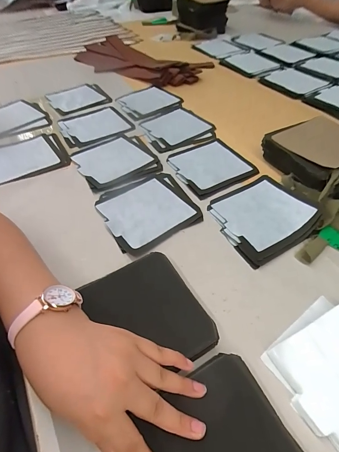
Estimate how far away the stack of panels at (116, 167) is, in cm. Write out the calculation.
Opposite edges: (81, 174), (150, 150)
True size ≈ 13.6 cm
Apparent size = √((150 − 81)² + (174 − 150)²) = 73 px
Focal length ≈ 270 px
Depth = focal length × true size / apparent size = 270 × 13.6 / 73 = 50.3 cm
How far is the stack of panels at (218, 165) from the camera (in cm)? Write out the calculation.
Opposite edges: (166, 159), (258, 173)
True size ≈ 17.0 cm
Apparent size = √((258 − 166)² + (173 − 159)²) = 93 px
Depth = focal length × true size / apparent size = 270 × 17.0 / 93 = 49.4 cm
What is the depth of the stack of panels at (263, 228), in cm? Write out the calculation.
Opposite edges: (235, 250), (314, 202)
True size ≈ 13.7 cm
Apparent size = √((314 − 235)² + (250 − 202)²) = 92 px
Depth = focal length × true size / apparent size = 270 × 13.7 / 92 = 40.2 cm
